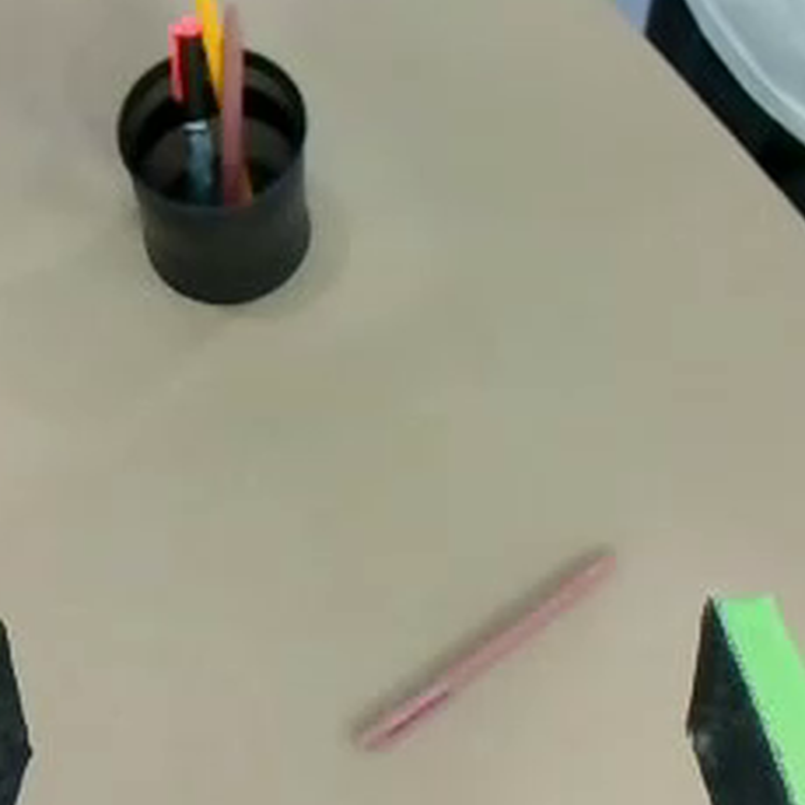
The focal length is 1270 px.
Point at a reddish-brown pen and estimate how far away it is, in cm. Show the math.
Pixel: (484, 645)
Opposite edges: (354, 744), (610, 554)
Apparent span = sqrt((610 - 354)**2 + (744 - 554)**2) = 319 px
True span ~ 14.0 cm
Distance from the camera = focal length * true span / apparent span = 1270 * 14.0 / 319 = 55.7 cm
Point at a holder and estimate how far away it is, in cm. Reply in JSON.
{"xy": [222, 194], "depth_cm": 58.7}
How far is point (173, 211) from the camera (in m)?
0.536
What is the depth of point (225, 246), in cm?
55.9
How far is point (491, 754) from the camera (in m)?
0.520
